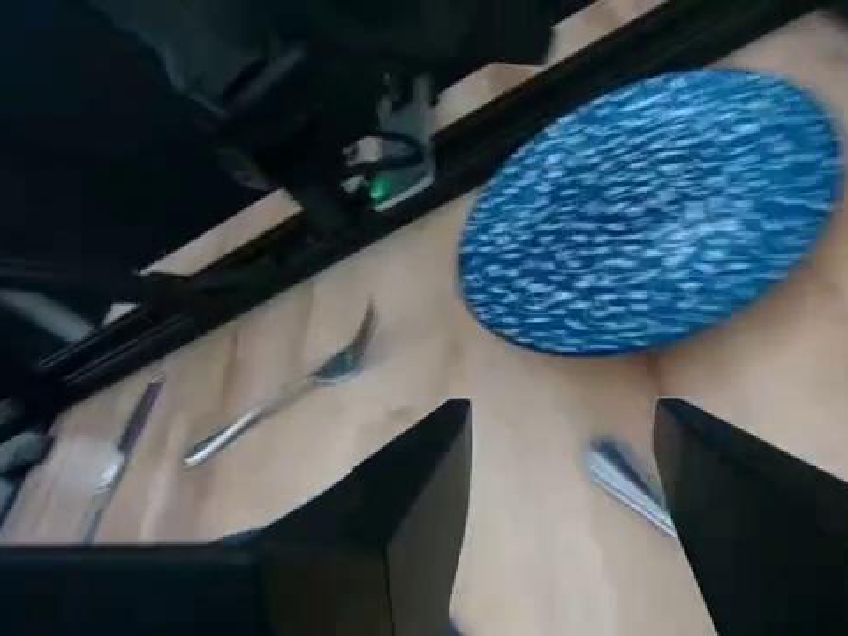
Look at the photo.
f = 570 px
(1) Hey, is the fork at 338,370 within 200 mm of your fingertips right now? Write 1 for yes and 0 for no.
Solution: 0
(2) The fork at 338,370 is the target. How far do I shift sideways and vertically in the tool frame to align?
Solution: left 127 mm, then down 110 mm
